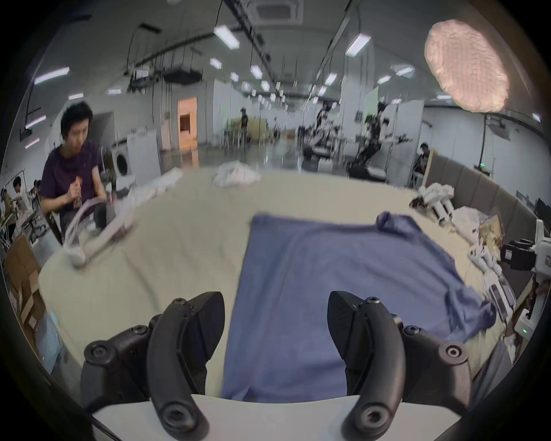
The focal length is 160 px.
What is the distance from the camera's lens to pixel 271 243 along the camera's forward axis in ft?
1.287

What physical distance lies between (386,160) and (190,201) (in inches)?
155.11

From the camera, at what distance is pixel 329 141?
12.457 ft

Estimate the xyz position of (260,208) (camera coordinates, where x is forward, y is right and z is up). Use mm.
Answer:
(546, -51, 43)

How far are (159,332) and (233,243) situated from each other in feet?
1.106

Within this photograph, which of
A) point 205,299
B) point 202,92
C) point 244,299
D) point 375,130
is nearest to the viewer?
point 205,299

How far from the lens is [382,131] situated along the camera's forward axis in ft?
6.436

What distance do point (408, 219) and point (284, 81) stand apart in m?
7.624

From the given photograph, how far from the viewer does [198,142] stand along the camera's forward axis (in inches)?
234.55

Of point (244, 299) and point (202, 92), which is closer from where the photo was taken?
point (244, 299)

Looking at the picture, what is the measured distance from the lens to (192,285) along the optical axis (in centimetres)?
26.9

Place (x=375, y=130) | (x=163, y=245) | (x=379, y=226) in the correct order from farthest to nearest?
1. (x=375, y=130)
2. (x=379, y=226)
3. (x=163, y=245)

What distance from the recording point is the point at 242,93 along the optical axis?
5521mm

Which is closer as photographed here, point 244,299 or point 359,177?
point 244,299

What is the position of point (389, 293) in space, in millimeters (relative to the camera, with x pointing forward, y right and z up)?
(264, 237, -152)

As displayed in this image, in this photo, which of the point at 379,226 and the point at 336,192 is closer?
the point at 379,226

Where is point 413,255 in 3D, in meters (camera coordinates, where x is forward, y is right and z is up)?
(0.360, 0.404, -0.103)

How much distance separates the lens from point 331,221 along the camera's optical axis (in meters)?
0.496

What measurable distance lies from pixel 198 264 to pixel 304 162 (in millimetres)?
3934

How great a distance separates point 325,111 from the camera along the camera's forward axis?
131.85 inches

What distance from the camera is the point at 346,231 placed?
455mm

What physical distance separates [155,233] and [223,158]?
4.202 meters

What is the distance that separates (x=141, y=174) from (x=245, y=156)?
2876mm
